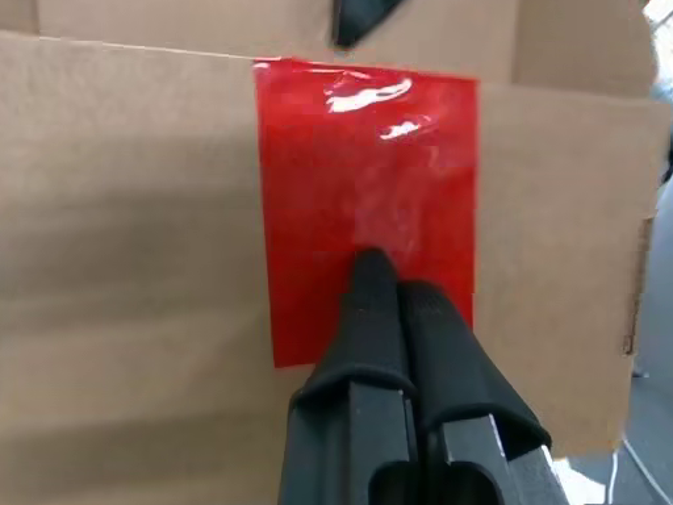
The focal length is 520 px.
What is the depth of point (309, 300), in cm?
10.4
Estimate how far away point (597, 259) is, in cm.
12.5
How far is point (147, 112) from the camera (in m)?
0.09
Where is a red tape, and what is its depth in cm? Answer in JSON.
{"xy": [368, 150], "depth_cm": 10.4}
